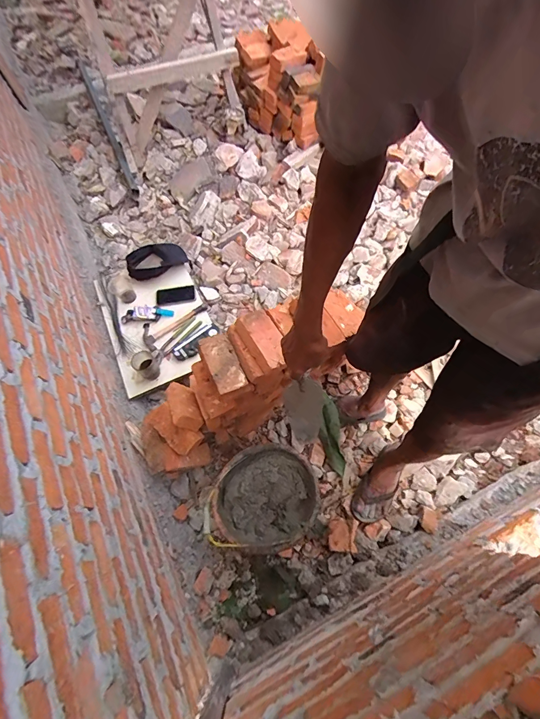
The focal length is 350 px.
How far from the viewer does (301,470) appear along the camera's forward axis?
0.958 metres

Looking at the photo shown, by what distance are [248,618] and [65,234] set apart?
1.486 meters

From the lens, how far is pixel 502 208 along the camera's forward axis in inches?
10.53

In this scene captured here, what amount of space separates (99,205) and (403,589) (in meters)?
1.799

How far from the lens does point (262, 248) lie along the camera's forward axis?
1471mm

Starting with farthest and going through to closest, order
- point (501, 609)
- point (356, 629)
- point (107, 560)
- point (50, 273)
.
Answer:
point (50, 273) > point (356, 629) > point (107, 560) > point (501, 609)

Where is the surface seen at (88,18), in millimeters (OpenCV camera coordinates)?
(-664, -1249, 1264)

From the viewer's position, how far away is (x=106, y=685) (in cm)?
50.8

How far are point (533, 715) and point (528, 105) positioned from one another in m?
0.514

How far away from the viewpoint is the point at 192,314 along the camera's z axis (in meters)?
1.276

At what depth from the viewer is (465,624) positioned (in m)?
0.533

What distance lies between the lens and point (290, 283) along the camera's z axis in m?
1.400

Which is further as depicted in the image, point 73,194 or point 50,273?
point 73,194

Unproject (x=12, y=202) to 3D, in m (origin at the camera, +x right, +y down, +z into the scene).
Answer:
(-0.755, -0.460, 1.013)

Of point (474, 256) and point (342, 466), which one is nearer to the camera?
point (474, 256)

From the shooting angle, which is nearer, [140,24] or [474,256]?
[474,256]

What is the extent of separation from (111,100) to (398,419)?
6.067 feet

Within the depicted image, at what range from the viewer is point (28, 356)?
72.2cm

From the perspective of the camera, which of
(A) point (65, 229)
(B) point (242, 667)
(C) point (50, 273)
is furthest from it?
(A) point (65, 229)

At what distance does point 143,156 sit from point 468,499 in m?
1.892

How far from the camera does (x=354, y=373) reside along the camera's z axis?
1213 mm

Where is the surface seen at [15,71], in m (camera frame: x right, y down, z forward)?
(-1.077, -1.223, 1.465)

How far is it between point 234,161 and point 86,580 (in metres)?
1.711
